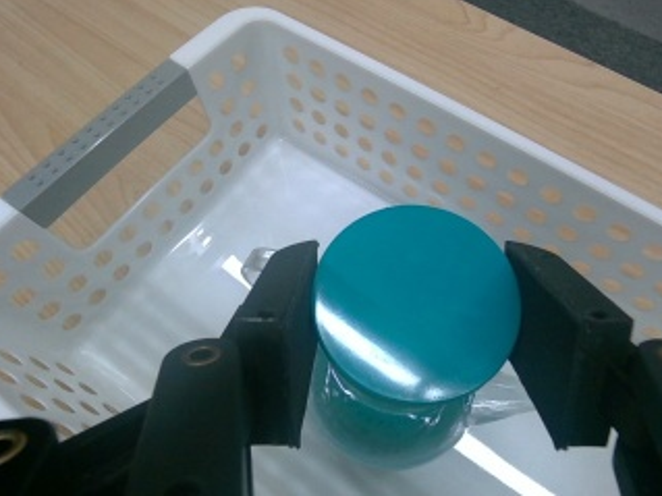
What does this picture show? A black gripper is holding a container with a round teal top over a white plastic basket on a wood-grain surface.
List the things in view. Teal-topped container, black gripper, white basket with grey handle, clear plastic-like material, wood-grain surface
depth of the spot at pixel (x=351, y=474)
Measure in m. 0.183 metres
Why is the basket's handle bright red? The basket's handle is grey, not red.
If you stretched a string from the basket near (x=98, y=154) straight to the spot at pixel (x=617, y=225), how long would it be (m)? 0.191 metres
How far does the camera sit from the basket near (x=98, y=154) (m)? 0.172 metres
